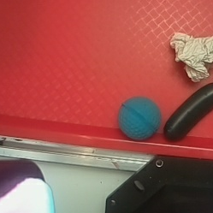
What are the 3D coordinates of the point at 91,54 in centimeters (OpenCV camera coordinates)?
(-1.7, -5.5, 30.1)

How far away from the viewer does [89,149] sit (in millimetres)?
309

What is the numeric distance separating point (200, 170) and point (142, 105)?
0.08 meters

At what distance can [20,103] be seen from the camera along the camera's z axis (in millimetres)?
313

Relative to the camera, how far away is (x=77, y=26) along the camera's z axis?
302 mm

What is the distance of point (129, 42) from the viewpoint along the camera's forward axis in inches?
11.60

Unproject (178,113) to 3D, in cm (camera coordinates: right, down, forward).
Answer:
(6.9, 0.7, 27.3)

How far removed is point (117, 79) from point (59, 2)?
107mm

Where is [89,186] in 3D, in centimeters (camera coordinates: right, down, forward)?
(-1.8, 8.4, 31.3)

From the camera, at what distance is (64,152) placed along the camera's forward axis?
31.4 centimetres

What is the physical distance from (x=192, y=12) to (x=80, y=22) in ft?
0.39

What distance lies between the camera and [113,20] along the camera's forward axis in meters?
0.30

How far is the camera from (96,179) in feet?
1.02

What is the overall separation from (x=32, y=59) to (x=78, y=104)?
70mm

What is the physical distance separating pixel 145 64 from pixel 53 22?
11.0 centimetres

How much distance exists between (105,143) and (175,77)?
0.10 m

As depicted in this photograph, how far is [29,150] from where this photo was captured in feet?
1.05

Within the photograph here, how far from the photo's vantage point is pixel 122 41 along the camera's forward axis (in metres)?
0.30
